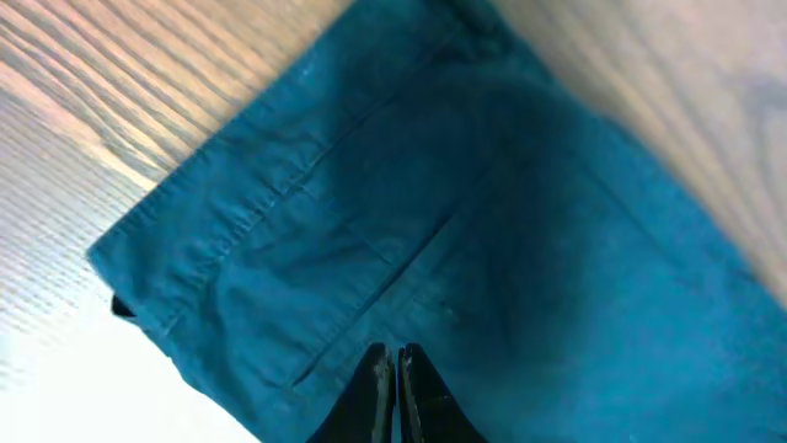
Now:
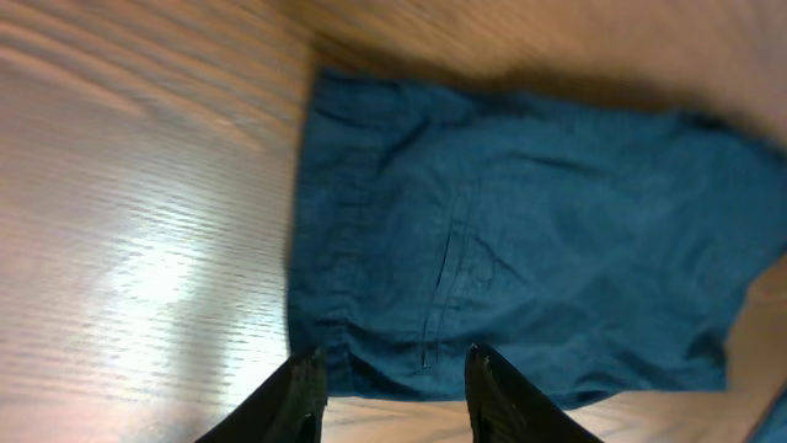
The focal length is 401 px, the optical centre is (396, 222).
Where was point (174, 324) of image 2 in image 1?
out of view
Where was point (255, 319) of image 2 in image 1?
out of view
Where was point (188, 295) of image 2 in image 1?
out of view
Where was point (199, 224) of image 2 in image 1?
out of view
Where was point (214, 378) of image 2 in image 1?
out of view
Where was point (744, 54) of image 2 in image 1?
out of view
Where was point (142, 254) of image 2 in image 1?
out of view
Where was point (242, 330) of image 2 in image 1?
out of view
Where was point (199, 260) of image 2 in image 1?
out of view
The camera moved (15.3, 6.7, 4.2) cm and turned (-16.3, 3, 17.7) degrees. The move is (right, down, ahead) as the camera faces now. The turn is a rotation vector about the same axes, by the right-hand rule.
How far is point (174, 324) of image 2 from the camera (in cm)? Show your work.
Match in image 1: out of view, so can't triangulate
Estimated depth ≈ 24.6 cm
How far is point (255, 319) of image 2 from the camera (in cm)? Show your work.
Match in image 1: out of view, so can't triangulate
Estimated depth ≈ 26.3 cm
